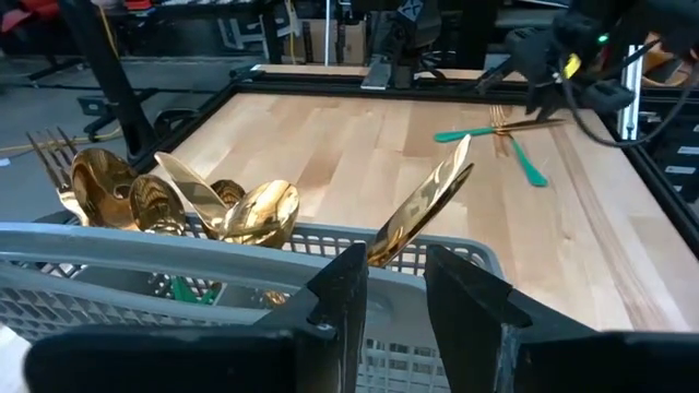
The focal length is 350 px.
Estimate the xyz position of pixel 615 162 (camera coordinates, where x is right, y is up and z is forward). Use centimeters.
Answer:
(38.5, 5.6, 51.2)

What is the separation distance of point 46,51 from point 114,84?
2.551 m

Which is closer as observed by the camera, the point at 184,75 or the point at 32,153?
the point at 32,153

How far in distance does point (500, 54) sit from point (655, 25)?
607mm

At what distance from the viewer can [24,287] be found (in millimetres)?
178

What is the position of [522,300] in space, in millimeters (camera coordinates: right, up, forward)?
(33, -19, 67)

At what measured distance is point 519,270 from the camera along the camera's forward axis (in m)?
0.369

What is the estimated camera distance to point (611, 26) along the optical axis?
408 mm

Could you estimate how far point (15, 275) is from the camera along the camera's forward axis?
17.5 cm

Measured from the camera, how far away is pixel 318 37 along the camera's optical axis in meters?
3.263

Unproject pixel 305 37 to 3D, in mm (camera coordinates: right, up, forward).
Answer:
(-436, 1497, 3237)

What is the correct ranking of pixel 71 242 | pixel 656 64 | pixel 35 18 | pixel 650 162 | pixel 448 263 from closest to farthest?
pixel 448 263, pixel 71 242, pixel 650 162, pixel 656 64, pixel 35 18

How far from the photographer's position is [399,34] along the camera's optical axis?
63.9 cm

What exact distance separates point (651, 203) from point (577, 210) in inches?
3.83

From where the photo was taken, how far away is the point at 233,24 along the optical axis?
2808mm

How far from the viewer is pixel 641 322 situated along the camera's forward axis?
317 millimetres

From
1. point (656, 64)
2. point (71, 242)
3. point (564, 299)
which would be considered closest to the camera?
point (71, 242)

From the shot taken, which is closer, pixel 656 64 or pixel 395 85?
pixel 395 85

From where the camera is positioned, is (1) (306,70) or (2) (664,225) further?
(1) (306,70)

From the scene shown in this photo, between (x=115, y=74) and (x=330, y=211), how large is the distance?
2.182 m

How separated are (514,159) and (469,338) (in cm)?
51.2

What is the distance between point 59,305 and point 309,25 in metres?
3.413

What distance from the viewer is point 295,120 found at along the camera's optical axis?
2.168 feet
